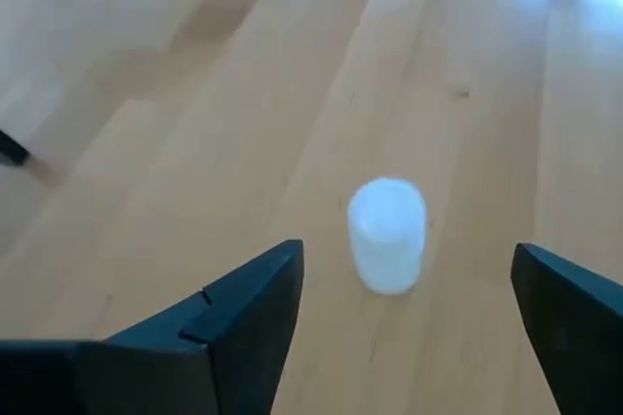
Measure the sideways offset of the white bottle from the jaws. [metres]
0.003 meters to the left
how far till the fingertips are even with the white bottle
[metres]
0.062 meters
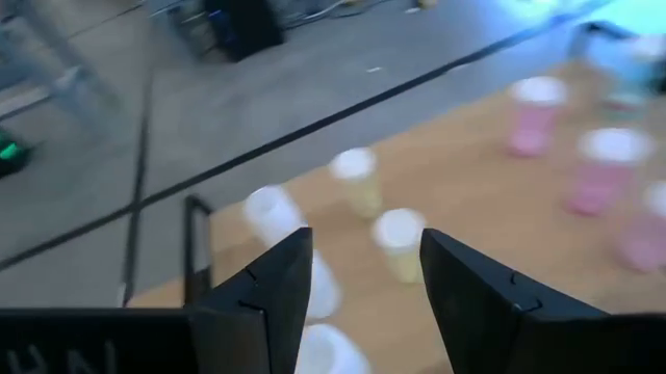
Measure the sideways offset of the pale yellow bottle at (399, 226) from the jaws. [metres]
0.027 meters to the right
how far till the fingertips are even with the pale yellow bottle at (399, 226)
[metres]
0.085 meters
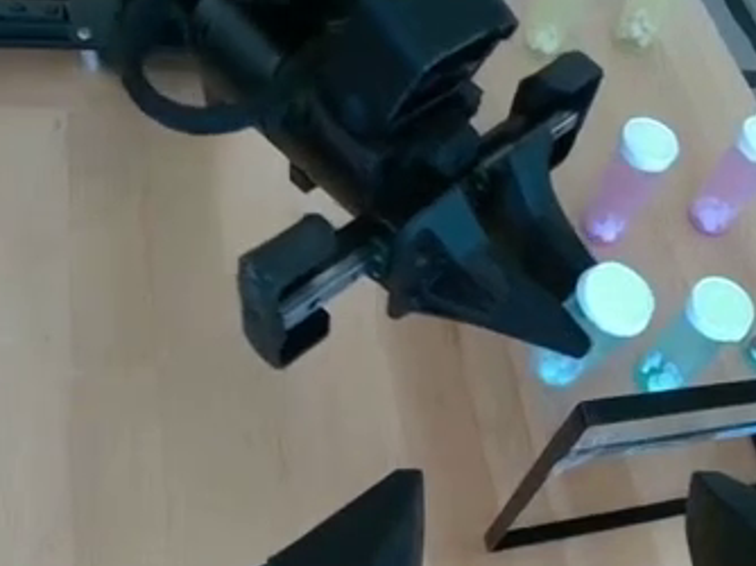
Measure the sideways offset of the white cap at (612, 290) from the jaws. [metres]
0.035 meters to the right
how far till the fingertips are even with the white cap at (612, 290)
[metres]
0.162 meters
